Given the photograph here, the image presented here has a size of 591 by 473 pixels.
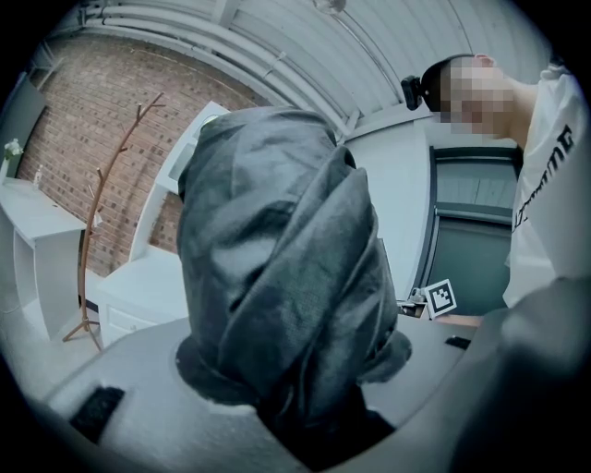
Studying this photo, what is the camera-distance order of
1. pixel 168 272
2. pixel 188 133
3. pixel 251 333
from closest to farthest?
pixel 251 333 → pixel 188 133 → pixel 168 272

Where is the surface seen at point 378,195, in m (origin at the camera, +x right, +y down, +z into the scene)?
(0.676, -0.337, 1.028)

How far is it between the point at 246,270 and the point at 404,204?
1.15 metres

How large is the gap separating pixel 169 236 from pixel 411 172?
6.465 feet

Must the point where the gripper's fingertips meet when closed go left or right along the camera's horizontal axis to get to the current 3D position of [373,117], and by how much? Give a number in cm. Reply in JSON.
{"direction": "right", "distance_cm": 84.7}

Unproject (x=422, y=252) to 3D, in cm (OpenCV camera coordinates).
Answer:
(76.2, 9.9, 66.8)

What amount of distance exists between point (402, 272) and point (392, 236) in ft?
0.83

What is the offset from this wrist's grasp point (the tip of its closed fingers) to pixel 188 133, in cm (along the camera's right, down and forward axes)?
(-66.8, -68.8, 50.5)

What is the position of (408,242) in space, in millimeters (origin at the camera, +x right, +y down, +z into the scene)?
(719, 40, 749)

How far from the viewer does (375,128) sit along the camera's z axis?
3.884 ft

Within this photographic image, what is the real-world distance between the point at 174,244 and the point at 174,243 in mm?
11

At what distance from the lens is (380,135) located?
1.18m

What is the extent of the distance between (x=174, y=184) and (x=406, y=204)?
59.57 inches

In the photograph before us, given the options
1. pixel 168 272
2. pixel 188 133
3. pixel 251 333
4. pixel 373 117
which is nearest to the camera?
pixel 251 333

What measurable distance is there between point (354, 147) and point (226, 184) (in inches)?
73.67

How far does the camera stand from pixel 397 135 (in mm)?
1017

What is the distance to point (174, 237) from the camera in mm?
910

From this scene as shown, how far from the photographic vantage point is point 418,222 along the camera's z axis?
73.3 centimetres

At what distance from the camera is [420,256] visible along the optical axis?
2.198ft

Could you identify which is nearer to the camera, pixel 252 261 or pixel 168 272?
pixel 252 261

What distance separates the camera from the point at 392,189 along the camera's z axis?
94.3 cm

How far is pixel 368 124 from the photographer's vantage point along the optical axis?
117.0 cm

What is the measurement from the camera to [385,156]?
1077mm

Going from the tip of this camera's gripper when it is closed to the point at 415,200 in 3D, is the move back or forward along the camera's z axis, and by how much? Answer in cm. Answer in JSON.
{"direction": "forward", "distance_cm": 67.4}

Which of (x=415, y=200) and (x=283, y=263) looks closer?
(x=283, y=263)

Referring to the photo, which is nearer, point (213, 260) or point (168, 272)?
point (213, 260)

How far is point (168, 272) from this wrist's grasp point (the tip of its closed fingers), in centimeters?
106.0
